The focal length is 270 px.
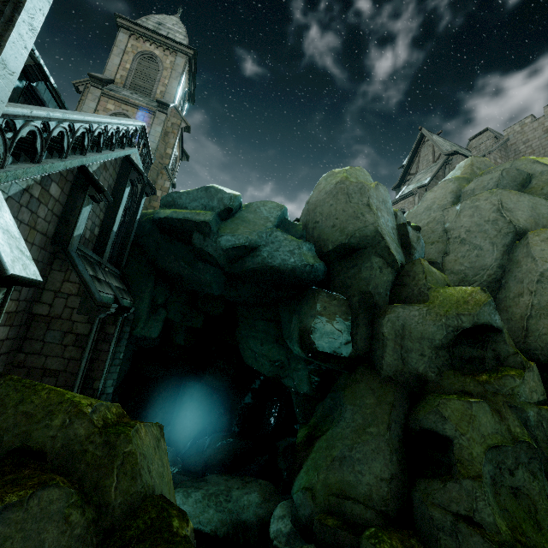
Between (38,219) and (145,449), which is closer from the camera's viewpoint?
(145,449)

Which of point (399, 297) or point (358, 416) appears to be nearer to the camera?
point (358, 416)

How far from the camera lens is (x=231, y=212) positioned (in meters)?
13.2

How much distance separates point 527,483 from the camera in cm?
780

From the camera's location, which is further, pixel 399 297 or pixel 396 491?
pixel 399 297

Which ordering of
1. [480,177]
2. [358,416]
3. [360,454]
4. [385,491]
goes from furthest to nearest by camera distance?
[480,177], [358,416], [360,454], [385,491]

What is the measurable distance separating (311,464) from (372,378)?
3912 mm

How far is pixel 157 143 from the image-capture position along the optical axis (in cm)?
1891

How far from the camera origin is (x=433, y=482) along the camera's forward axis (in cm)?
789

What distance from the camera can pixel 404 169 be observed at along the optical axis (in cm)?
3444

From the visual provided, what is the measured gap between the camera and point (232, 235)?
1291 cm

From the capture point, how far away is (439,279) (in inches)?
477

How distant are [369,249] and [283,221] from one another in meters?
4.72

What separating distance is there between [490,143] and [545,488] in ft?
103

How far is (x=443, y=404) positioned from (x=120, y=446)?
352 inches

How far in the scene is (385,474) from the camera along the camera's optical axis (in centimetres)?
872

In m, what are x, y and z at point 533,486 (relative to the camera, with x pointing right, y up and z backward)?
(7.34, -6.03, -7.76)

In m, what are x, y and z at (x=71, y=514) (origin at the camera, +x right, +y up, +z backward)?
(-2.48, -2.94, -3.36)

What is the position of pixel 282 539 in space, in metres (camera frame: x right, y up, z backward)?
(0.31, -9.25, -9.56)

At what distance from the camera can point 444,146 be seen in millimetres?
30656

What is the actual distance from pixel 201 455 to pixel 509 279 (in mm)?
23643

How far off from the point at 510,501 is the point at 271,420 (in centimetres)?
1919

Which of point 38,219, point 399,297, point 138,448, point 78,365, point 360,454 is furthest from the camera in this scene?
point 399,297
